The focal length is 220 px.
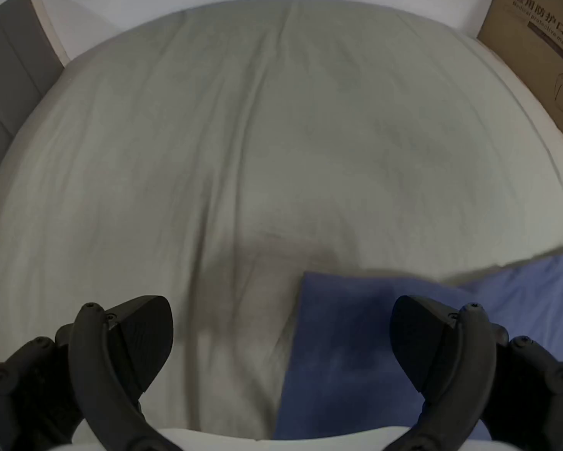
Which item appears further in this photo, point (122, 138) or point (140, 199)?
point (122, 138)

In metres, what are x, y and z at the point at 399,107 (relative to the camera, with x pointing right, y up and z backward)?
(0.115, 0.110, -0.169)

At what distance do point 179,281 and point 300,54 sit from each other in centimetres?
26.3

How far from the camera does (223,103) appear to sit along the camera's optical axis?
0.169 meters

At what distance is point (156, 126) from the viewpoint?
6.37 inches

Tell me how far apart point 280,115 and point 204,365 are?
0.595ft

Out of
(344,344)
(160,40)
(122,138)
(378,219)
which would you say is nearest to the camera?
(344,344)

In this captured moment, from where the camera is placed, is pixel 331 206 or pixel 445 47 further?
pixel 445 47

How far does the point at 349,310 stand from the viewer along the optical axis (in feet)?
0.357

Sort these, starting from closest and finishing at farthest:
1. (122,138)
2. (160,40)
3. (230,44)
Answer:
(122,138) → (230,44) → (160,40)

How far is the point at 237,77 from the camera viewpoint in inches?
7.28

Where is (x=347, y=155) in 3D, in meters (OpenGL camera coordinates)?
(0.047, 0.050, -0.147)

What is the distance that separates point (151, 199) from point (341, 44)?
29.7 cm

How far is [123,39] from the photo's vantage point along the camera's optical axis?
0.290 meters

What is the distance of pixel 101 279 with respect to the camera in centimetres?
11.3

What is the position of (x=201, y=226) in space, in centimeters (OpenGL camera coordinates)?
(-4.9, -0.2, -12.8)

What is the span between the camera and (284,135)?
15.4 centimetres

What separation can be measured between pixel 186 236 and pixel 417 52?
1.342 feet

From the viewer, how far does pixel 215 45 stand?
0.221 meters

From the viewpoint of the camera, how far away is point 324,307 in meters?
0.110

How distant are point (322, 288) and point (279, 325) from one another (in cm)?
3.0

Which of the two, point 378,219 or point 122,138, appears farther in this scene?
point 122,138

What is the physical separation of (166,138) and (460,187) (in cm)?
24.6
